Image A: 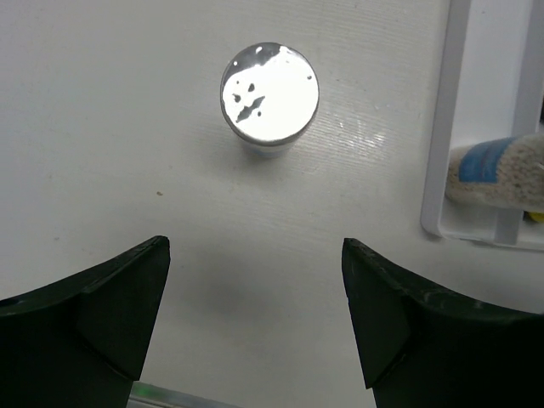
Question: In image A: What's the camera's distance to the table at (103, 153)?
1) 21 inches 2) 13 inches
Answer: 2

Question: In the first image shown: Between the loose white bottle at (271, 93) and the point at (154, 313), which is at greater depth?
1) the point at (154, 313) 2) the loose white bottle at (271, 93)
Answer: 2

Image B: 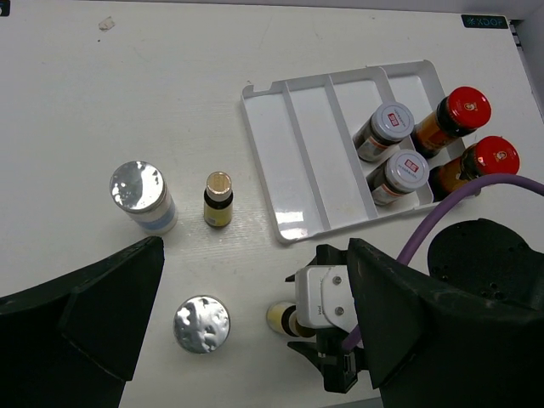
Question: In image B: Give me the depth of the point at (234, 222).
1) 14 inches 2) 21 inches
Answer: 2

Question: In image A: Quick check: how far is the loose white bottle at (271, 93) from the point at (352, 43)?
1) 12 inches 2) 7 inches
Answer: 2

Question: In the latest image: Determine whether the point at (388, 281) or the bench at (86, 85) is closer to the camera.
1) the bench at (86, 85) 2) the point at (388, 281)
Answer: 2

